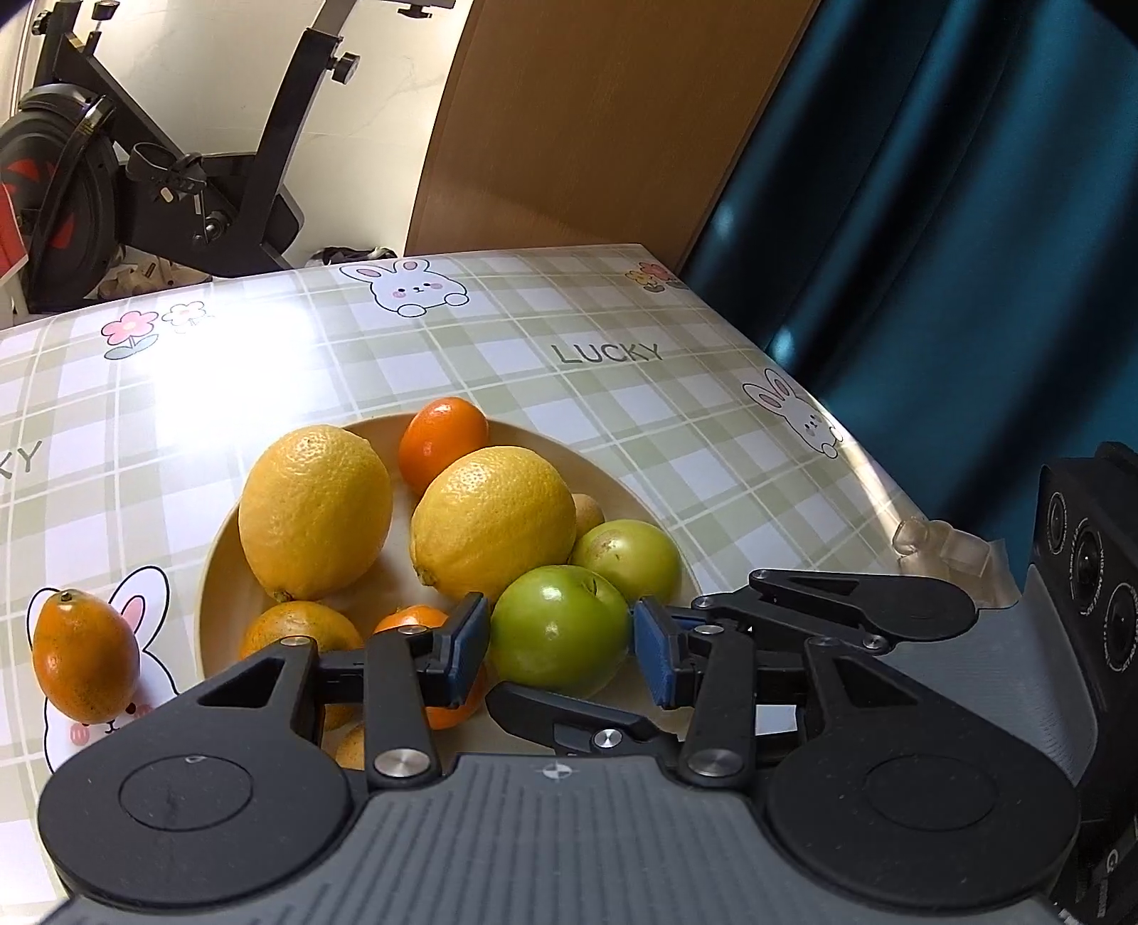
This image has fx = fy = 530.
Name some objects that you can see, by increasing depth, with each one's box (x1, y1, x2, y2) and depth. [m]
orange fruit: [239, 601, 363, 730], 0.142 m
yellow lemon: [238, 425, 393, 601], 0.154 m
round beige plate: [196, 414, 698, 763], 0.156 m
yellow lemon: [410, 446, 576, 601], 0.172 m
orange fruit: [398, 397, 489, 497], 0.209 m
brown wooden panel: [407, 0, 817, 270], 0.438 m

